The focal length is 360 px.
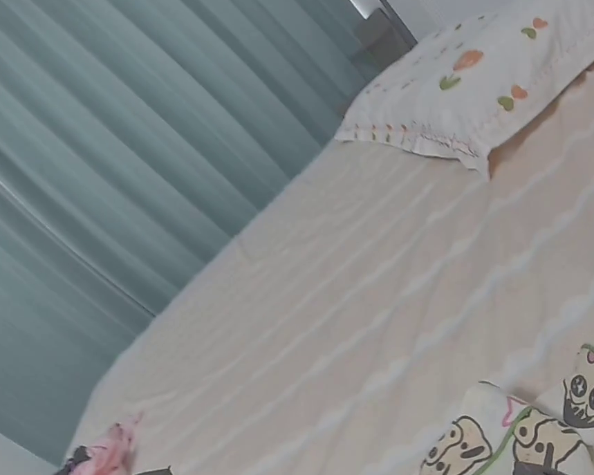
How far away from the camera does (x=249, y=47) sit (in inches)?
56.34

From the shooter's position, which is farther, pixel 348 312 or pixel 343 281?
pixel 343 281

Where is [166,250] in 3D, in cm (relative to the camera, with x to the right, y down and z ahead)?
(-61.1, 5.1, 165.2)

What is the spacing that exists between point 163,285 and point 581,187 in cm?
172.1

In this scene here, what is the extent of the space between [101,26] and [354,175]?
1.319 m

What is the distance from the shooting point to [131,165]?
1.518 metres

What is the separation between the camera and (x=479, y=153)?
38.9 centimetres

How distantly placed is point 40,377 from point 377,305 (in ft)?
7.411

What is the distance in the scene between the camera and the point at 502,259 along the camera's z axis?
0.940 feet

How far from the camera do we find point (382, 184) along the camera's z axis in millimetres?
619

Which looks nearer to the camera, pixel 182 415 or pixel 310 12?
pixel 182 415

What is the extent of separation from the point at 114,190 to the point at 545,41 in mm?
1617

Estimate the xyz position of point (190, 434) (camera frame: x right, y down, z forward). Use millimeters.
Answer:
(-167, 289, 478)

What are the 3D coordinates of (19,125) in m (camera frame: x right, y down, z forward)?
(-1.238, -0.536, 1.387)

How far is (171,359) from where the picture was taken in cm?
82.6

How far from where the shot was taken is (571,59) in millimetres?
385

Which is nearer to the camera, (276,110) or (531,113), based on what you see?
(531,113)

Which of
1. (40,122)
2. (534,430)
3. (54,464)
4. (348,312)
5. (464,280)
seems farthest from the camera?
(54,464)

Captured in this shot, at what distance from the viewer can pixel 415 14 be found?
3.283ft

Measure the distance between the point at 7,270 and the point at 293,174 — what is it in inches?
59.87

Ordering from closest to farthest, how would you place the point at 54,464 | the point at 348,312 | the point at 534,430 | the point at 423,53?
the point at 534,430, the point at 348,312, the point at 423,53, the point at 54,464

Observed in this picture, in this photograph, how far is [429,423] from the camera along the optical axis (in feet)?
0.738

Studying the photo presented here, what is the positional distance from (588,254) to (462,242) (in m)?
0.134
